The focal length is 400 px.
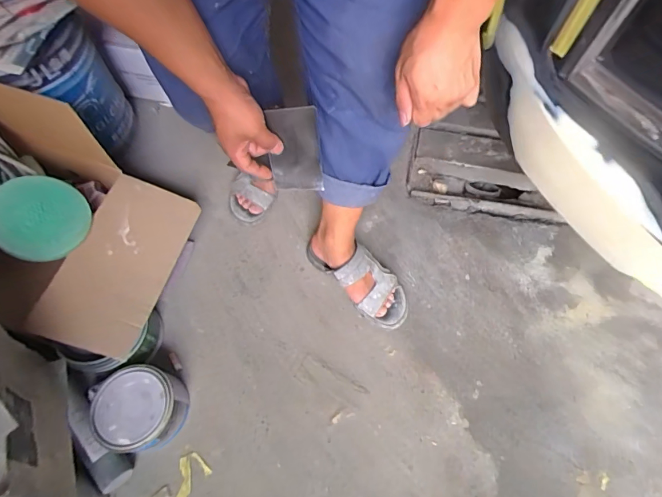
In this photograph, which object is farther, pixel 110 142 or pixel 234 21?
pixel 110 142

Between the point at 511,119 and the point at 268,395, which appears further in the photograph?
the point at 268,395

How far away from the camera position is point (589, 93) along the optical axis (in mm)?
461

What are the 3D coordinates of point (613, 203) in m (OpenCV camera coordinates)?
(0.332, -0.053, 0.461)

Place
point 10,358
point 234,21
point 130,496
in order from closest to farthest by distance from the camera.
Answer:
point 234,21, point 10,358, point 130,496

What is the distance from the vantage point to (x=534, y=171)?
1.848 ft

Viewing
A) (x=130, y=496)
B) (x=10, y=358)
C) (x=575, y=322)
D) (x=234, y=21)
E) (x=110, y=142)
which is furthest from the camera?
(x=110, y=142)

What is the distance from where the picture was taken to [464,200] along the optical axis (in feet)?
3.164

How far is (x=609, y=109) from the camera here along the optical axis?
1.484ft

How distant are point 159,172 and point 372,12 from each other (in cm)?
74.1

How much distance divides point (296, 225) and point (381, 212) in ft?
0.654

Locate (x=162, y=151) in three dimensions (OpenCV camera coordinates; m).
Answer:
(-0.437, -0.253, 1.069)

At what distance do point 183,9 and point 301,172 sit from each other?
0.246m

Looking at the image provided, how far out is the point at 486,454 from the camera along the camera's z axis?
71.1 centimetres

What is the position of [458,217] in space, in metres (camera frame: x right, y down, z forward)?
(0.298, -0.073, 0.930)

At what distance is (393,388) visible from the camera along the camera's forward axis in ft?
2.509

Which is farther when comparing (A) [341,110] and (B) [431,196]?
(B) [431,196]

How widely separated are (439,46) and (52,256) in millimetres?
681

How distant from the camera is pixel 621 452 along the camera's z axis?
0.703 metres

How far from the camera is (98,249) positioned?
743 mm

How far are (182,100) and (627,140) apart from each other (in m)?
0.559

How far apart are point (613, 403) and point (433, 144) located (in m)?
0.672

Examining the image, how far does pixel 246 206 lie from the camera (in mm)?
914
